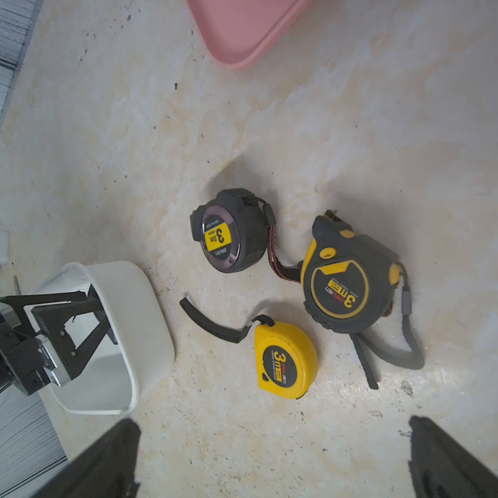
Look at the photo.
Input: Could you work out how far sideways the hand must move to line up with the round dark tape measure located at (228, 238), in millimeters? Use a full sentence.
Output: Seen from the wrist camera, the round dark tape measure located at (228, 238) is offset from the fingertips by 39mm left.
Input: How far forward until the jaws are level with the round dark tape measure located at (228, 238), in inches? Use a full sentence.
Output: Counting only the direction the gripper points, the round dark tape measure located at (228, 238) is ahead of the jaw tips by 5.4in.
